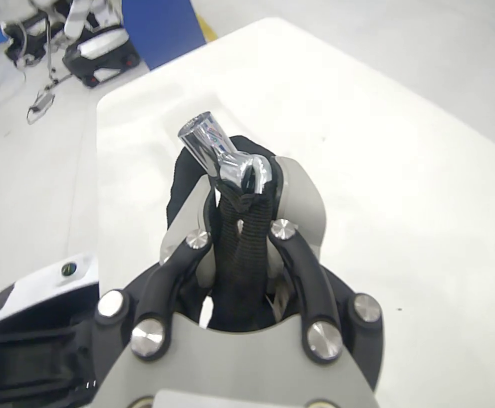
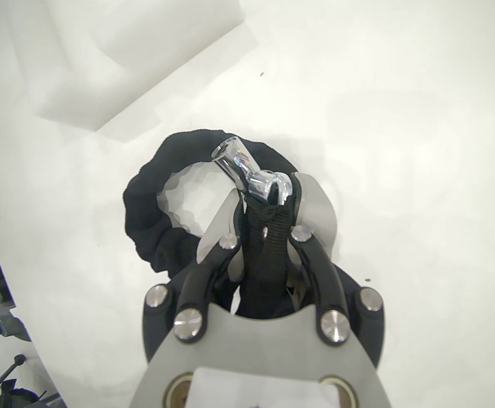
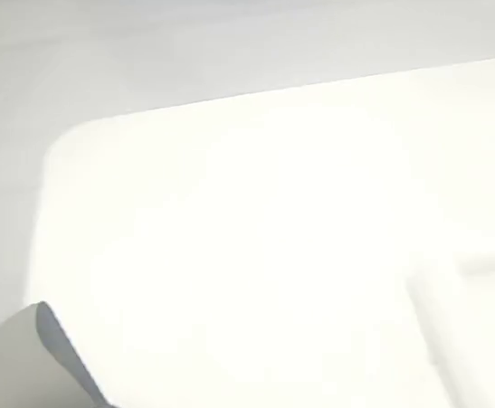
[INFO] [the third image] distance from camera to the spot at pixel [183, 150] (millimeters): 487
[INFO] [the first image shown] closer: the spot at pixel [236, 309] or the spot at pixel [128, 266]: spot at pixel [236, 309]
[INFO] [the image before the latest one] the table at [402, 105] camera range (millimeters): 123
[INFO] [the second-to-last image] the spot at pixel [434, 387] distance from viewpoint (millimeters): 133
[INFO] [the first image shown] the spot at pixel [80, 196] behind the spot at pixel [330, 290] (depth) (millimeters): 1328
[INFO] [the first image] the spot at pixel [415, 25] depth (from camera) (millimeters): 1611
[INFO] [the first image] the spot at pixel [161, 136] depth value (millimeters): 483
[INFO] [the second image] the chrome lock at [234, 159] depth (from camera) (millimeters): 101
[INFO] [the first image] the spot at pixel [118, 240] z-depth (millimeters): 376
